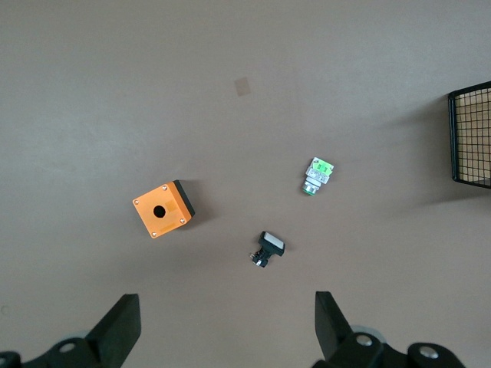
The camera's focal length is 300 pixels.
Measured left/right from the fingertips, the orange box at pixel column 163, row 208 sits 13.9 cm left.
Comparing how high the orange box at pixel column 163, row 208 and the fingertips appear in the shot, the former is higher.
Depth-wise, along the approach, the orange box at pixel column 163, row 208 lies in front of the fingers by 35.8 cm.
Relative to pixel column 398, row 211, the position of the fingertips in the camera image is lower.
